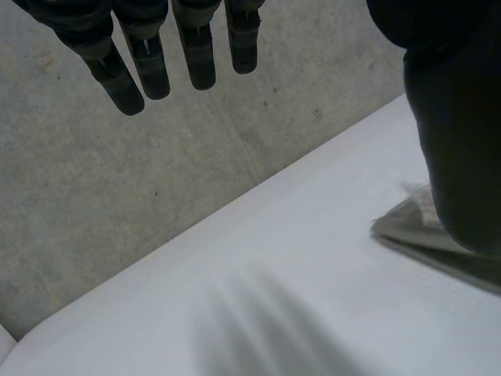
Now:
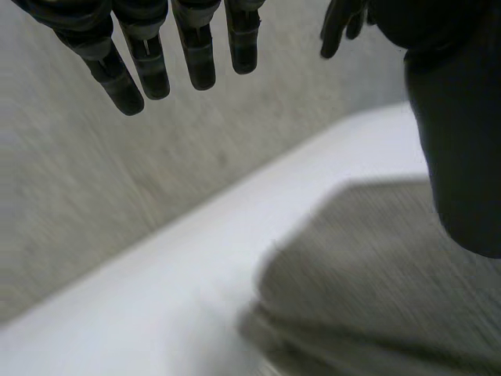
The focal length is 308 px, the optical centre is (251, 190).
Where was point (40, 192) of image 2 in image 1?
[163, 143]
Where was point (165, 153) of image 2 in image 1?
[266, 107]
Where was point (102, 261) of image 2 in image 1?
[213, 207]
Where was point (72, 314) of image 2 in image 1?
[202, 247]
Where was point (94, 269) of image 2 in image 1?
[206, 214]
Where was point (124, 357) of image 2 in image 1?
[273, 271]
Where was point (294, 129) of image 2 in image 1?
[388, 82]
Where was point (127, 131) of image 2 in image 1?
[232, 87]
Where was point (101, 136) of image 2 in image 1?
[210, 92]
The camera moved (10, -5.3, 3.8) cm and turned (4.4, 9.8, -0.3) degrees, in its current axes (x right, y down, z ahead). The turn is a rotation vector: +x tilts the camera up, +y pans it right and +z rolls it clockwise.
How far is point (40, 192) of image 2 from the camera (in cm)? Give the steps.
Match in image 1: (163, 143)
Lens distortion: small
With the camera's turn undone = (163, 143) rotated by (-4.4, -9.8, 0.3) degrees = (104, 164)
Shift in x = 104 - 40 = 64 px
Pixels from centre = 104 - 251 = -147 px
Depth = (focal length * move right - pixels from centre * move ahead) / shift = (308 * 10 - (-147) * 3.8) / 64 = (3080 - (-558.6)) / 64 = 3638.6 / 64 = 56.9 cm
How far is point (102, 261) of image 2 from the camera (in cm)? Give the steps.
Match in image 1: (213, 207)
Lens distortion: small
With the camera's turn undone = (213, 207) rotated by (-4.4, -9.8, 0.3) degrees = (157, 232)
Shift in x = 157 - 102 = 55 px
Pixels from centre = 157 - 251 = -94 px
Depth = (focal length * move right - pixels from centre * move ahead) / shift = (308 * 10 - (-94) * 3.8) / 55 = (3080 - (-357.2)) / 55 = 3437.2 / 55 = 62.5 cm
